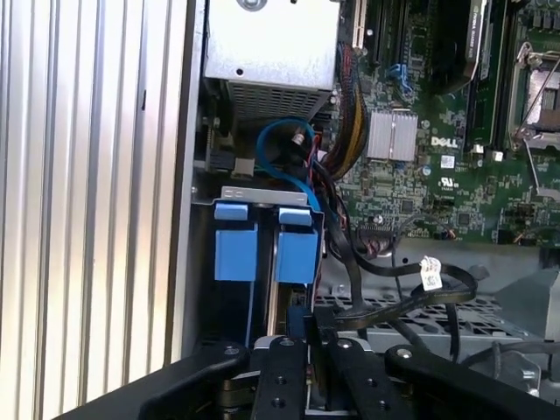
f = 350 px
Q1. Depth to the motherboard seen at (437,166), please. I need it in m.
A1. 0.323 meters, roughly.

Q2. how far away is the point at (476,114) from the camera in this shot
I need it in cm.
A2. Around 31.0 centimeters.

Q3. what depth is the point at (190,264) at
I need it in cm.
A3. 17.6 centimeters from the camera.

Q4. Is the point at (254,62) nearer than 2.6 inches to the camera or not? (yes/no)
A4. no

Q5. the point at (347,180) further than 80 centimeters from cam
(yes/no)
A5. no

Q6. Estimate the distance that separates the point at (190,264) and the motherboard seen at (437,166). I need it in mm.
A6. Close to 253 millimeters.

